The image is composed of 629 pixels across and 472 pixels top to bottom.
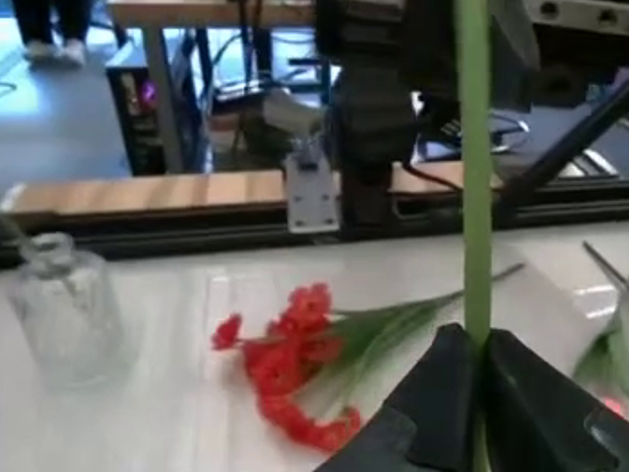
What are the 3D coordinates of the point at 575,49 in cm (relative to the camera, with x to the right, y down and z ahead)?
(9.4, -6.7, 19.9)

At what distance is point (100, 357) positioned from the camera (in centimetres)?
47.5

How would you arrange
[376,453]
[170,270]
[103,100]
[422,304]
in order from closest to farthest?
[376,453]
[422,304]
[170,270]
[103,100]

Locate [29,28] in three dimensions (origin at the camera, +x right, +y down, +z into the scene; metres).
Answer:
(-1.737, -1.292, 4.072)

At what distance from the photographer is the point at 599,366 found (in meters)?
0.429

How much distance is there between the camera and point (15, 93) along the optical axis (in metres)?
3.780

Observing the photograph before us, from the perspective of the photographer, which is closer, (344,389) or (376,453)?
(376,453)

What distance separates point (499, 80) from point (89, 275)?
0.381 metres

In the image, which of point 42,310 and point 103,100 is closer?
point 42,310

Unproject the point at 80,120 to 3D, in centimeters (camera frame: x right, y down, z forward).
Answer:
(-121.4, -61.0, 340.8)

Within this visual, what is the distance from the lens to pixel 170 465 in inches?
15.80

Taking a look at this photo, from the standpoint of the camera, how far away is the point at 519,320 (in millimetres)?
499

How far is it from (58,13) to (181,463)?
13.879ft

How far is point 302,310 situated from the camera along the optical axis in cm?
45.3

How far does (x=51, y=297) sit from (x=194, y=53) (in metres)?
2.663

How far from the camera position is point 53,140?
3162mm

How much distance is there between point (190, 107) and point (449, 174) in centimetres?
177.2

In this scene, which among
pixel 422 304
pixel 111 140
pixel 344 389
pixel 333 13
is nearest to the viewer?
pixel 333 13

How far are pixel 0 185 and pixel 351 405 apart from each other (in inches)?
106.72

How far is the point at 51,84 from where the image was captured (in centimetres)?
392.3

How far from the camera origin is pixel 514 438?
7.4cm

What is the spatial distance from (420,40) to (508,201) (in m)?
0.469

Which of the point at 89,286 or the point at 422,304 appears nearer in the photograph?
the point at 89,286
